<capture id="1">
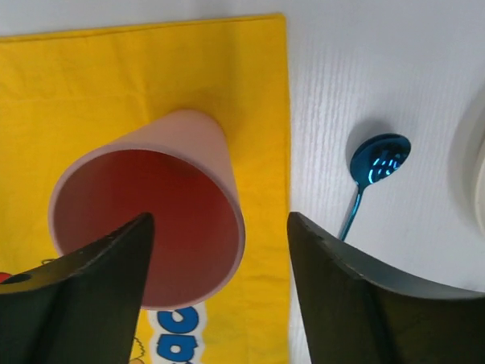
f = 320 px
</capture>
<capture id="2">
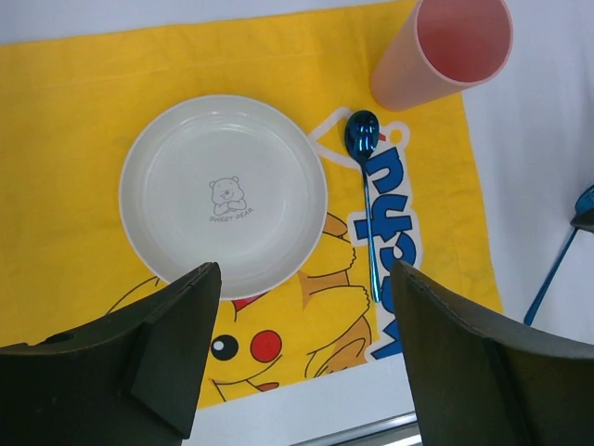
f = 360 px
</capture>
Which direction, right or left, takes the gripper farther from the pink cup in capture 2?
Left.
